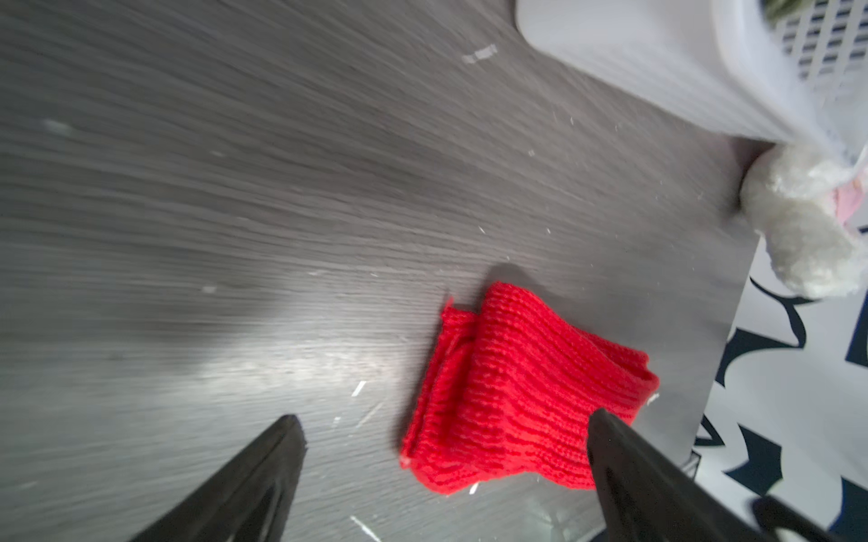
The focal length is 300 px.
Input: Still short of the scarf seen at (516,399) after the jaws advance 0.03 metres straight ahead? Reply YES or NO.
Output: YES
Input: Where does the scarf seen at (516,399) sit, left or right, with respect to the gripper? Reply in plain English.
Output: My answer: right.
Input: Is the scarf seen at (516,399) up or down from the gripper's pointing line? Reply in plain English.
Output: It's down.
